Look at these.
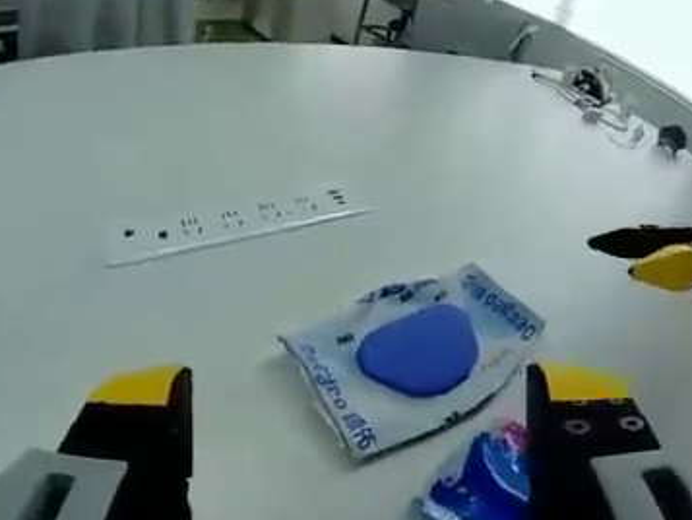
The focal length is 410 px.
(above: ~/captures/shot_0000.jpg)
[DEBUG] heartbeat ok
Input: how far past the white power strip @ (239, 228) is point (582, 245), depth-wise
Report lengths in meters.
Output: About 0.112m
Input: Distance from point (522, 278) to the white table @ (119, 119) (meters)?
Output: About 0.558m
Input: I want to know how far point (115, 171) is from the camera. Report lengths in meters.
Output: About 0.404m
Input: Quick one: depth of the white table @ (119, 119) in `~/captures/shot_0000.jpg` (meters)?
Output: About 0.483m
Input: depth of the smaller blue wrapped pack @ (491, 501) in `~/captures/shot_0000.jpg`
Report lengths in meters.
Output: About 0.218m
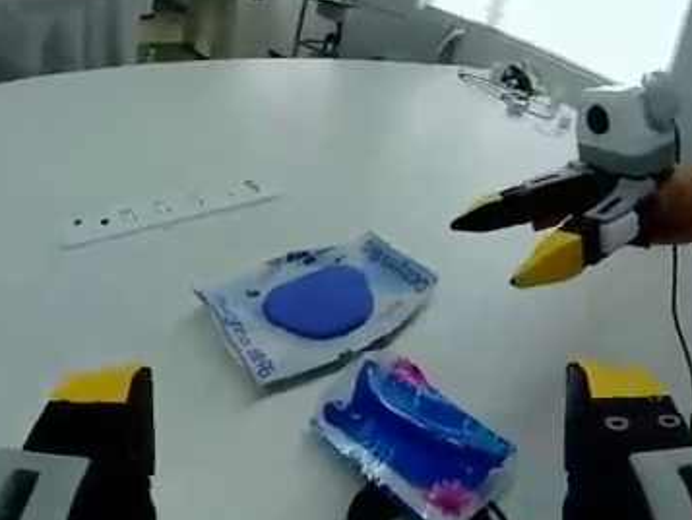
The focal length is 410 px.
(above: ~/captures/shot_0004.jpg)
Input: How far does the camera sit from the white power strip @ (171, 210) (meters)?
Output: About 0.438m
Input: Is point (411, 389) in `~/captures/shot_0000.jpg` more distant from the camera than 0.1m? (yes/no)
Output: Yes
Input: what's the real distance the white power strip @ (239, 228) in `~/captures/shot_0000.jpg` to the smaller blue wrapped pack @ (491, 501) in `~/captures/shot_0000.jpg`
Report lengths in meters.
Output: About 0.320m
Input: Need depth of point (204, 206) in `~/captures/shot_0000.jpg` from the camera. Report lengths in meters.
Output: About 0.400m
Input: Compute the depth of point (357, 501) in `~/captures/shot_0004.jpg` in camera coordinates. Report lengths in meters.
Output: About 0.236m
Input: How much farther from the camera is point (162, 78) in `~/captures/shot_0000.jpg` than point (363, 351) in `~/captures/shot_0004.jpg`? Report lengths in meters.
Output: 0.251m
